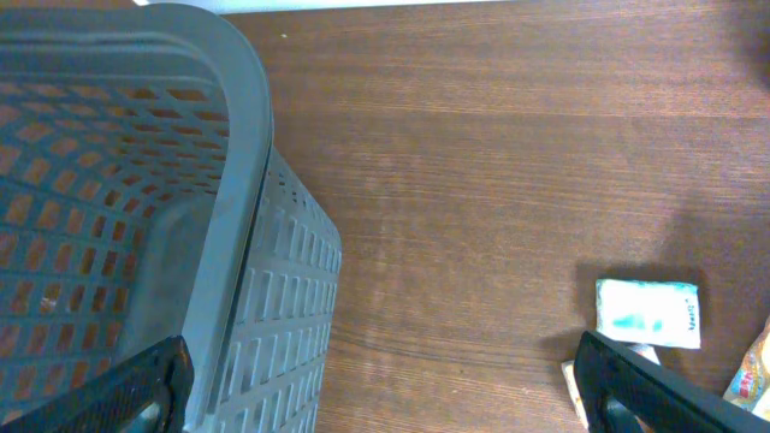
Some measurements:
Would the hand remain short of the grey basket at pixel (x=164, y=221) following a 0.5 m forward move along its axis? No
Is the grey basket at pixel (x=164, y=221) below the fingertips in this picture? No
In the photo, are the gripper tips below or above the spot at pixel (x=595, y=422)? Above
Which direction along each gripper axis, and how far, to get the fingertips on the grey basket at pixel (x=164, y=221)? Left by 0.252 m; down by 0.127 m; forward by 0.323 m
